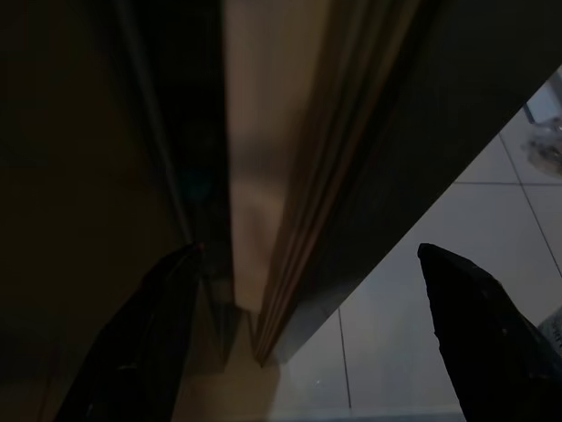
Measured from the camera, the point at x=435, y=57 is 2.8 inches away.
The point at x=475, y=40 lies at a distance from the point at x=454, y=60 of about 0.2 inches.
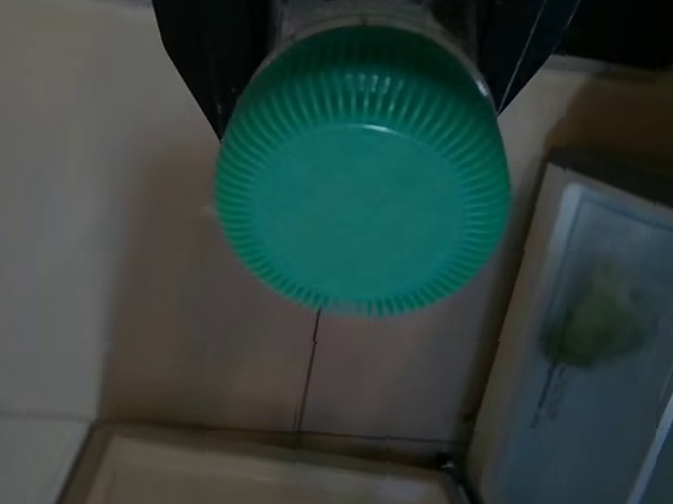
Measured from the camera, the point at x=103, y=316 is 26.6 inches away.
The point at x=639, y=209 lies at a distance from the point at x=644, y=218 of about 0.4 inches.
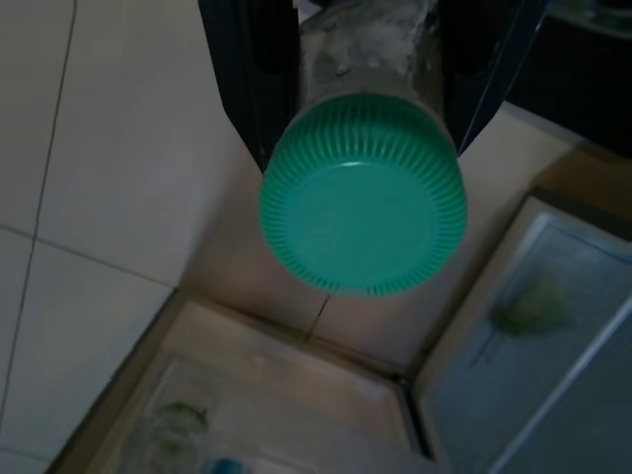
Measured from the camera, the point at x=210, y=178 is 25.4 inches away.
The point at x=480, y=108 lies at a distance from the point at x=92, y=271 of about 30.9 inches.
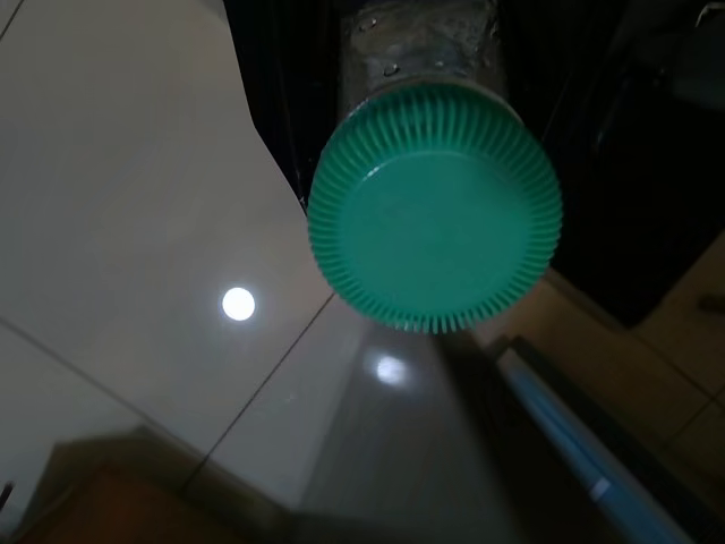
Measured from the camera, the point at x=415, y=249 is 2.5 inches away.
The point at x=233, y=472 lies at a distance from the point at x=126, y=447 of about 6.7 inches.
